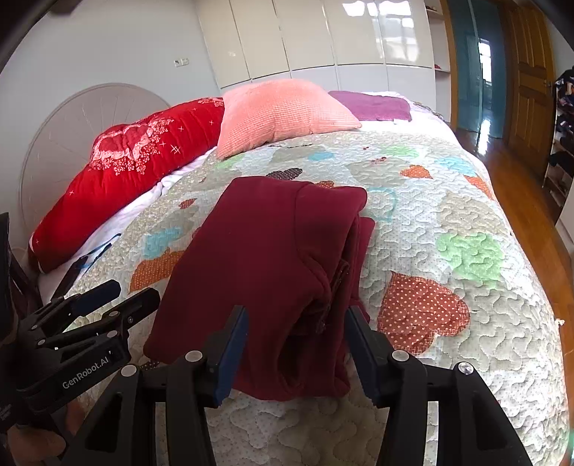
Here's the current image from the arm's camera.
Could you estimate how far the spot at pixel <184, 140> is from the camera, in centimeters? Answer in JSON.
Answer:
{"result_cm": 66.3}
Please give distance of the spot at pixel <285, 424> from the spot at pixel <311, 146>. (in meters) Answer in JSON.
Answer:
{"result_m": 0.550}
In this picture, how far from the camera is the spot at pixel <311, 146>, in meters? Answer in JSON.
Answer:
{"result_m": 0.542}
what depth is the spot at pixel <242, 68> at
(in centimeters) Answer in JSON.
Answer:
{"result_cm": 186.1}
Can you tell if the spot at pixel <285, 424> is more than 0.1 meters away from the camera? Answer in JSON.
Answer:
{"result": true}
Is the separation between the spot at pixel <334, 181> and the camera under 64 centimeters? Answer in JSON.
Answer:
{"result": true}
